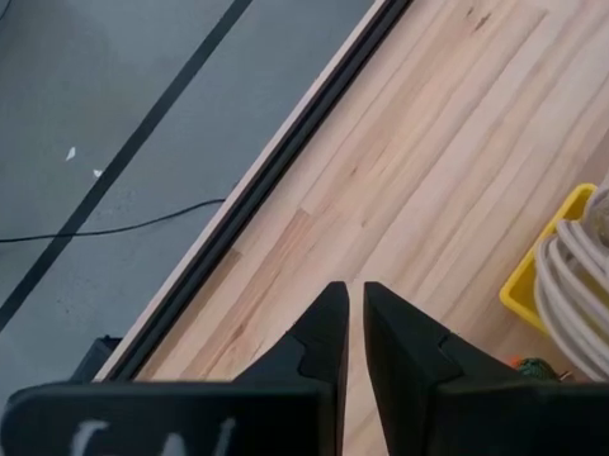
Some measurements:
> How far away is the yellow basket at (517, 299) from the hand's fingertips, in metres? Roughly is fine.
Around 0.28 metres
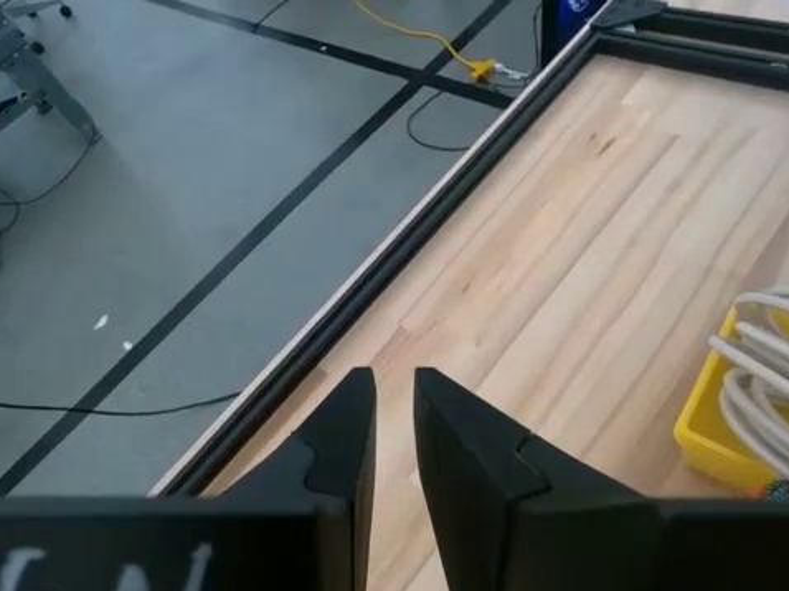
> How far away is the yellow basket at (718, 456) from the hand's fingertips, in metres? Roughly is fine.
Around 0.31 metres
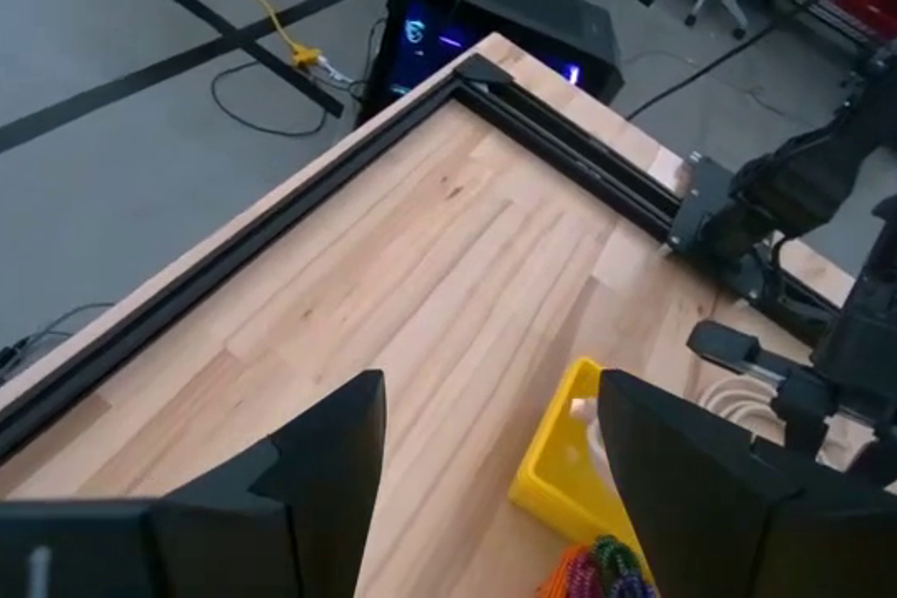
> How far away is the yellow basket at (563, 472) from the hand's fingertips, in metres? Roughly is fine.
Around 0.34 metres
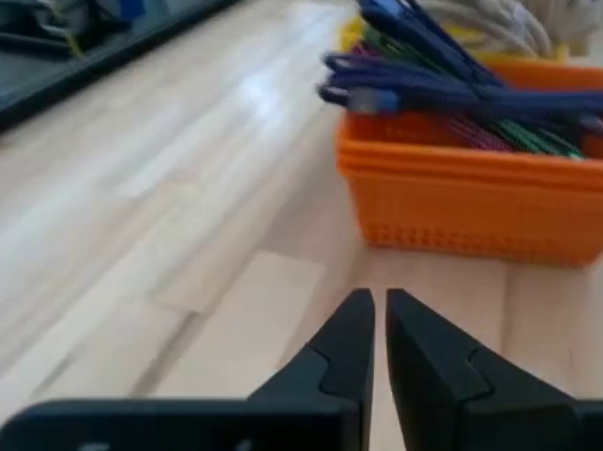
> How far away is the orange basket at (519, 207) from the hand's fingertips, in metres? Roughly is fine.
Around 0.13 metres
